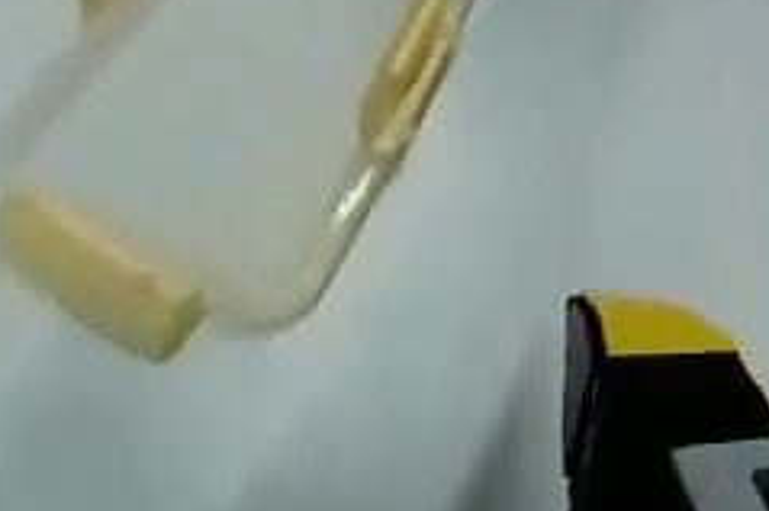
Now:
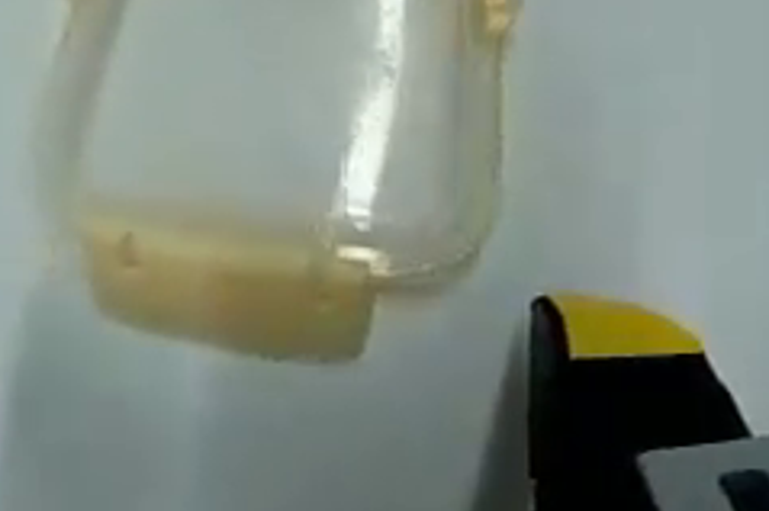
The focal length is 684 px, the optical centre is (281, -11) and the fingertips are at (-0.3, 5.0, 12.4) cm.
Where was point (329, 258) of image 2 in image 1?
[177, 277]
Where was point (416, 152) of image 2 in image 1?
[281, 223]
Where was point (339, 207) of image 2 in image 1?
[204, 243]
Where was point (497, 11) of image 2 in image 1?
[390, 135]
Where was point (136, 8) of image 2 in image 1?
[127, 51]
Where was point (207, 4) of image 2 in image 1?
[175, 64]
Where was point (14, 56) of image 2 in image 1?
[19, 53]
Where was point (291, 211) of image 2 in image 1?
[167, 235]
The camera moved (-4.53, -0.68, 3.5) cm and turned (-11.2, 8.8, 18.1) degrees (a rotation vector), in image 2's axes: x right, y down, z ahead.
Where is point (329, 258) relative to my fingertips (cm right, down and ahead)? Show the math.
Same point in image 1: (177, 277)
Lens distortion: large, but it has little effect on this depth
Corrected for the turn = (177, 277) rotated by (11.2, -8.8, -18.1) degrees = (150, 170)
Disparity in x = 150 - 329 = -179 px
Pixels from centre = 150 - 281 = -131 px
Depth = (focal length * move right - pixels from centre * move ahead) / disparity = (684 * (-4.53) - (-131) * 3.5) / (-179) = (-3098.52 - (-458.5)) / (-179) = -2640.02 / (-179) = 14.7 cm
Right of the camera ~ 1.1 cm
Down from the camera ~ 6.1 cm
From the fingertips = (right, down, depth) - fingertips = (1.1, 6.1, 14.7) - (-0.3, 5.0, 12.4) = (1.4, 1.1, 2.3) cm
Between the fingers? no
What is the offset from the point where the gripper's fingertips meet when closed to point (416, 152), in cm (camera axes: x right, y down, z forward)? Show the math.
Same point in image 1: (281, 223)
Lens distortion: small
Corrected for the turn = (281, 223) rotated by (11.2, -8.8, -18.1) degrees = (229, 89)
Disparity in x = 229 - 416 = -187 px
Pixels from centre = 229 - 281 = -52 px
Depth = (focal length * move right - pixels from centre * move ahead) / disparity = (684 * (-4.53) - (-52) * 3.5) / (-187) = (-3098.52 - (-182)) / (-187) = -2916.52 / (-187) = 15.6 cm
Right of the camera ~ 3.2 cm
Down from the camera ~ 3.9 cm
From the fingertips = (right, down, depth) - fingertips = (3.2, 3.9, 15.6) - (-0.3, 5.0, 12.4) = (3.5, -1.1, 3.2) cm
Between the fingers? no
